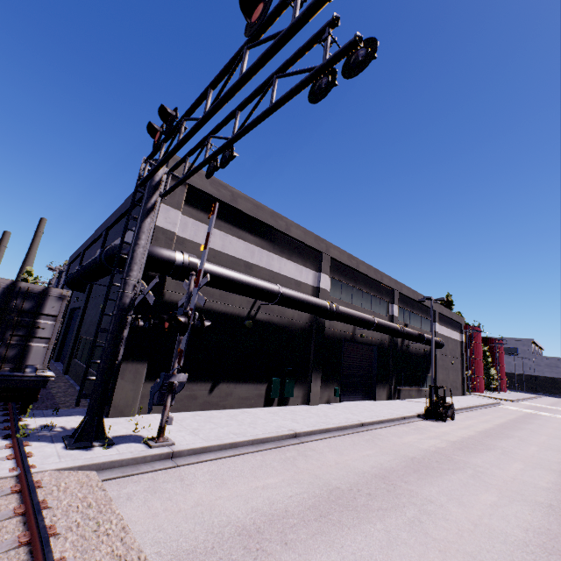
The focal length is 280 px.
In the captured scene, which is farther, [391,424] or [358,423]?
[391,424]

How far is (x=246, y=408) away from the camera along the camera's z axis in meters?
14.2

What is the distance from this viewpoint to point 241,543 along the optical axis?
15.9ft

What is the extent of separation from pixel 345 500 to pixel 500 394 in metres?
65.5

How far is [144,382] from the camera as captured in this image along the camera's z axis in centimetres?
1106

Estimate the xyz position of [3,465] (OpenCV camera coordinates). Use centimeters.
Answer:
(-583, 391, 591)

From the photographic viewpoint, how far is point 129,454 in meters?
7.16

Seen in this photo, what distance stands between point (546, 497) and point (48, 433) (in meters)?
14.7

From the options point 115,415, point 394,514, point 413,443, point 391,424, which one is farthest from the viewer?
point 391,424

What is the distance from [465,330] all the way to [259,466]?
48.7 m

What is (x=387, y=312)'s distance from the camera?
1022 inches

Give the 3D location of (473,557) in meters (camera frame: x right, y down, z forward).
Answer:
(3.61, 5.18, 5.23)

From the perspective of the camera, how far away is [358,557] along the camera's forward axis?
4.86 m

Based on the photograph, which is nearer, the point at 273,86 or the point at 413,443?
the point at 273,86

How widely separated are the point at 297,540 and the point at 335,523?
42.5 inches

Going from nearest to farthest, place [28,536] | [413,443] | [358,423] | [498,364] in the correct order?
[28,536] < [413,443] < [358,423] < [498,364]

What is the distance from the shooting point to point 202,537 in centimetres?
488

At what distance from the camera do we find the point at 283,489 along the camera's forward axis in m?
6.93

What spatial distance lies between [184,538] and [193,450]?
3.51 m

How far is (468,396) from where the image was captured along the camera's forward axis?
127 feet

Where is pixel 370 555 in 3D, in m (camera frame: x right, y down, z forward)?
(1.59, 4.86, 4.96)

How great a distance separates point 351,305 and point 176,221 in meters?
14.6

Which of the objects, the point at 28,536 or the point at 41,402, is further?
the point at 41,402
